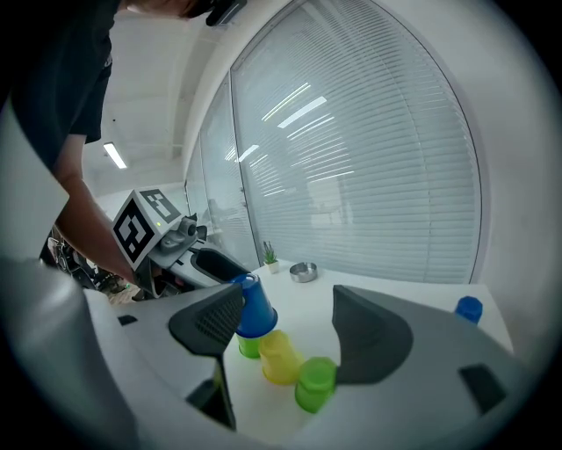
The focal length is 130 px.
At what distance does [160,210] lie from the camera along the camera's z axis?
4.74 inches

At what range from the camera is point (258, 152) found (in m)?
0.70

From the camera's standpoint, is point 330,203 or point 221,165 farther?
point 221,165

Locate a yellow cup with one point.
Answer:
[278, 357]

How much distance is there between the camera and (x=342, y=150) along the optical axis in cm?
40.2

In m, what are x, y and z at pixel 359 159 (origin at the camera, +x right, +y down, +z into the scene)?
(0.246, -0.200, 0.373)

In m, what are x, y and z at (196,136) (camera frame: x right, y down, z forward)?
(-1.364, -1.319, 1.636)

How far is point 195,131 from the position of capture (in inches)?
65.35

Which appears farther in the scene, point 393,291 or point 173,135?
point 173,135

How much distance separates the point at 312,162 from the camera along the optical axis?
1.617 feet

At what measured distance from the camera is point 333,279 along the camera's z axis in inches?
15.59

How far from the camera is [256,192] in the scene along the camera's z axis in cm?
78.3

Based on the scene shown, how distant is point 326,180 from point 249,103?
72.3cm

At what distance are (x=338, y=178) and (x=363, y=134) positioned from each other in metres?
0.17

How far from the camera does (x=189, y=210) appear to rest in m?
3.29

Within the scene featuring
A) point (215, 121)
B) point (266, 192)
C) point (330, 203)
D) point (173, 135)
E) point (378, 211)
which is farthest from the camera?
point (173, 135)

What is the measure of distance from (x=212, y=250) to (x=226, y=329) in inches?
6.10

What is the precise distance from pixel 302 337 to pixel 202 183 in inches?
79.55
